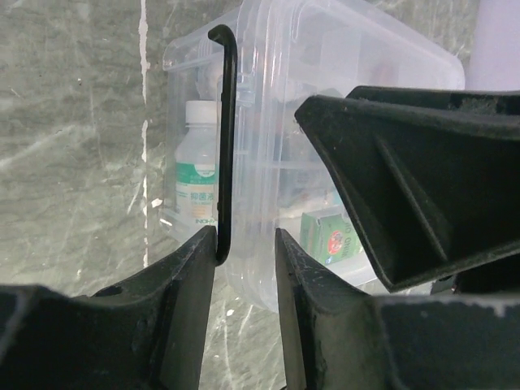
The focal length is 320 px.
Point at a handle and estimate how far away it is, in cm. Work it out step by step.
Position in the image: (221, 34)
Endpoints: (222, 24), (230, 246)
Span in the image = sqrt((230 - 222)**2 + (246 - 24)**2) = 222 px
True span ~ 9.7 cm
Distance from the camera = focal length * true span / span in the image = 320 * 9.7 / 222 = 14.0 cm
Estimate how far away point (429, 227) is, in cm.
10.6
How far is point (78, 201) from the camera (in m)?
0.216
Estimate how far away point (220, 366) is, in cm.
32.7
